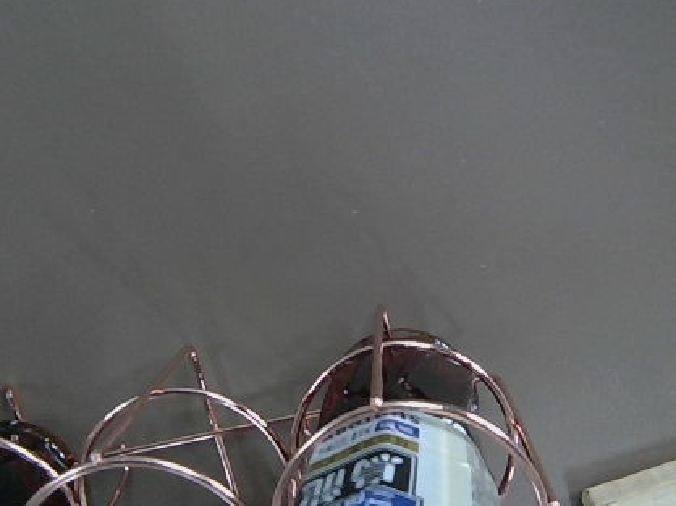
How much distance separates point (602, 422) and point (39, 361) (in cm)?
27.0

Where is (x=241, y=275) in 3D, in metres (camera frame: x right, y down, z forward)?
(-0.044, 0.010, 0.342)

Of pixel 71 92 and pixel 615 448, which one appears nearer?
pixel 71 92

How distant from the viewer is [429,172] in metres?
0.33

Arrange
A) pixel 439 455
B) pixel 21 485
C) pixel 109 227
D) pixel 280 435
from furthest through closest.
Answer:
pixel 280 435 > pixel 109 227 > pixel 21 485 > pixel 439 455

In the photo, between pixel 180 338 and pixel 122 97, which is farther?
pixel 180 338

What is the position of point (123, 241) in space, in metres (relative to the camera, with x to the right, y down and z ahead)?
(-0.095, -0.005, 0.337)

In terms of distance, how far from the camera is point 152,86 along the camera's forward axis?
322 millimetres

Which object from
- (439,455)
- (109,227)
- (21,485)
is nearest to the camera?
(439,455)

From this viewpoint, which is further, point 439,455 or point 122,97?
point 122,97

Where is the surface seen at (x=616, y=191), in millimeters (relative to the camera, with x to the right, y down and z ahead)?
(127, -28, 337)

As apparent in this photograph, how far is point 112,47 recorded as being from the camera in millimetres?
318

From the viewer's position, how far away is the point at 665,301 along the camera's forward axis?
350 mm

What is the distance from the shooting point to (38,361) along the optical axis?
13.76 inches

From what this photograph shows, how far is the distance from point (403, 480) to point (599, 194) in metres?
0.20

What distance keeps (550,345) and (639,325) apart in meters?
0.04

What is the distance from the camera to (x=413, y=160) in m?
0.33

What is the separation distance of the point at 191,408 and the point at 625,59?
253 mm

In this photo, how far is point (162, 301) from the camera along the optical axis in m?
0.34

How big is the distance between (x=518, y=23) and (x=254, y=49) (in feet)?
0.37

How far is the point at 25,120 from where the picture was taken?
0.32 meters

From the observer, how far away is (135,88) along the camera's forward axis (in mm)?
322

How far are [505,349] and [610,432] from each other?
70 millimetres
